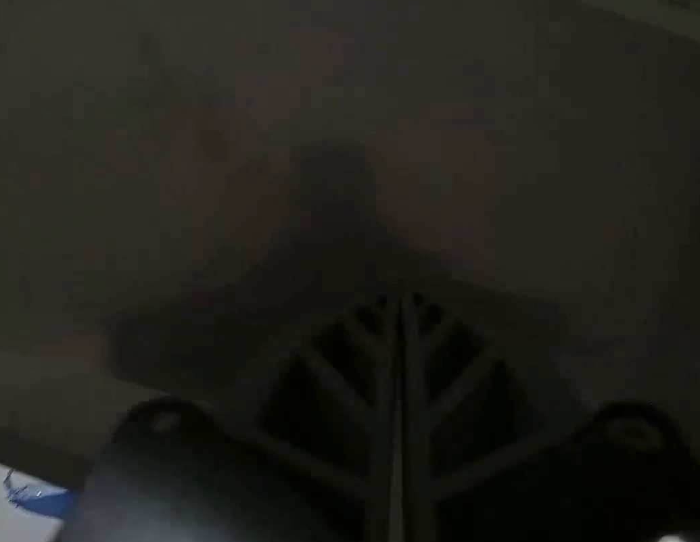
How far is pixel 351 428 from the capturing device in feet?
0.30

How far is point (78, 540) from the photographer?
0.227ft

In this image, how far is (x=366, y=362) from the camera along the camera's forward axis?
10.3 centimetres

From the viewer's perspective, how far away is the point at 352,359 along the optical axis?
0.11 m

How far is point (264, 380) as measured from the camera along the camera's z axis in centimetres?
9.7

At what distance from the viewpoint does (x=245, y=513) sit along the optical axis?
0.237ft
